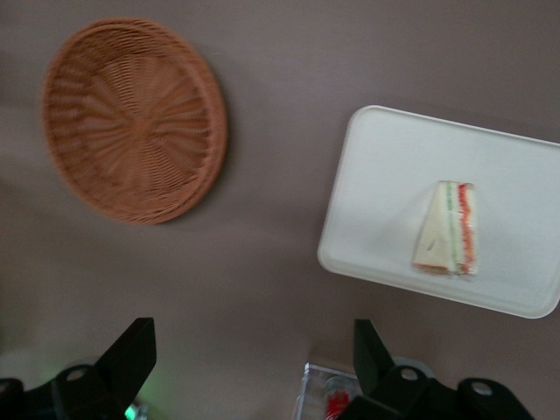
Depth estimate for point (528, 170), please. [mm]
Close to 488 mm.
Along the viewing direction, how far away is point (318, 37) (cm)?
Estimated at 48.5 cm.
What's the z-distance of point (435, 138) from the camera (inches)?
Its depth is about 19.4 in.
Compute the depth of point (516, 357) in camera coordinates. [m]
The depth is 0.554 m.
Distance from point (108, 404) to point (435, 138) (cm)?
About 51.4 cm, straight-line.
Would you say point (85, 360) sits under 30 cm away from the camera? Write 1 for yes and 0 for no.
0
